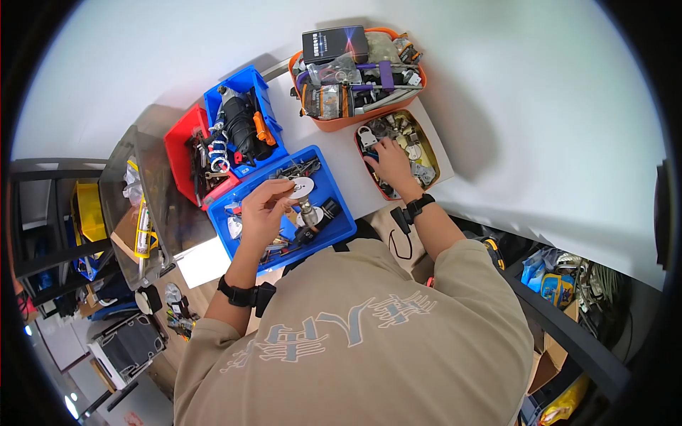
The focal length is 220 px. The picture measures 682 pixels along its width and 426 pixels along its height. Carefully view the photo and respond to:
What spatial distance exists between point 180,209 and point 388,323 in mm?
718

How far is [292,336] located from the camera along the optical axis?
0.784 ft

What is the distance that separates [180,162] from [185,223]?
0.788 ft

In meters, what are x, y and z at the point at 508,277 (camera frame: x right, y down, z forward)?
(0.405, 0.148, 0.387)

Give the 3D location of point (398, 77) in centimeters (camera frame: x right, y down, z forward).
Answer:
(16.9, -38.4, 50.7)

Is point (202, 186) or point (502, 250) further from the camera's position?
point (502, 250)

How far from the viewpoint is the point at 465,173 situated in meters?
0.669

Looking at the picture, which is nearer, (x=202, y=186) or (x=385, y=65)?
(x=385, y=65)

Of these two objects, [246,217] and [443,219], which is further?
[443,219]

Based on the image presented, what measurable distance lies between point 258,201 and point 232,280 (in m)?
0.151

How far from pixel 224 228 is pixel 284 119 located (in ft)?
1.419

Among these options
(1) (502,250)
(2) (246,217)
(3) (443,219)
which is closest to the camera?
(2) (246,217)

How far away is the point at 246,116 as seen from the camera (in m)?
0.544

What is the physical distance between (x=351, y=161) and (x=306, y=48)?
38.0 cm

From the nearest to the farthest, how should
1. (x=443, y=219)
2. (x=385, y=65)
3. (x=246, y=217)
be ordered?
(x=246, y=217)
(x=443, y=219)
(x=385, y=65)

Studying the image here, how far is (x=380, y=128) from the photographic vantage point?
2.029ft

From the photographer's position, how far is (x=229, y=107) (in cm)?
54.1

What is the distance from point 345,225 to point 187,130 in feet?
2.242

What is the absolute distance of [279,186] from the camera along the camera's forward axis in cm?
35.5

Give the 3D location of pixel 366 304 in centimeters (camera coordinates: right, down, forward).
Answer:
(3.7, 11.8, 27.0)

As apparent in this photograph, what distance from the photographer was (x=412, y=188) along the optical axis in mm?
487

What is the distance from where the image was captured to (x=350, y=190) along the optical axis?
696mm

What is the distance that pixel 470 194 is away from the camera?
0.693 m
